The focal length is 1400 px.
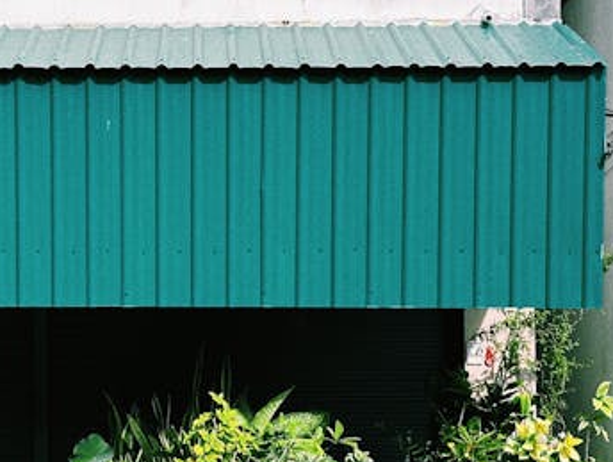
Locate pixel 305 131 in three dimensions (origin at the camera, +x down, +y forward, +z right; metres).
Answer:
(-0.64, 9.12, -0.01)

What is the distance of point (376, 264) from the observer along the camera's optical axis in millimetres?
9162

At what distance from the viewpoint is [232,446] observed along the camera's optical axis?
8956 millimetres

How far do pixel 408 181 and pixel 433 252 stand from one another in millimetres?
487

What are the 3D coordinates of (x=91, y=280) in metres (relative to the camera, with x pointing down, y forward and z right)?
(0.32, 9.02, -1.39)

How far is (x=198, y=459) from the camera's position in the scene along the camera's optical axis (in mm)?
8954

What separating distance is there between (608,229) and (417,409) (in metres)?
2.23

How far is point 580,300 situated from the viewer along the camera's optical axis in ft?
30.1

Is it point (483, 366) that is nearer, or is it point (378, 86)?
point (378, 86)

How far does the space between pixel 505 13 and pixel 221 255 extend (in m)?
3.00

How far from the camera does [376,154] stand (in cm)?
914

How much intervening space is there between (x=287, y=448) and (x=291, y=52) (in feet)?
8.65

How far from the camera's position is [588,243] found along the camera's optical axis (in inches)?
361

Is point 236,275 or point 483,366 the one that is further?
point 483,366

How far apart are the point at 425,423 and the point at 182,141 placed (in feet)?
10.8

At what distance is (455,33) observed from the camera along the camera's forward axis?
10.1 m

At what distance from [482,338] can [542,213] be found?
5.96ft

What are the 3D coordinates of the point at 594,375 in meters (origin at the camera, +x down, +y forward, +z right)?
(1.19, 11.73, 2.35)

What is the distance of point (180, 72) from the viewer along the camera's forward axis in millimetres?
9018

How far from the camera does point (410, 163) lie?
9152 millimetres
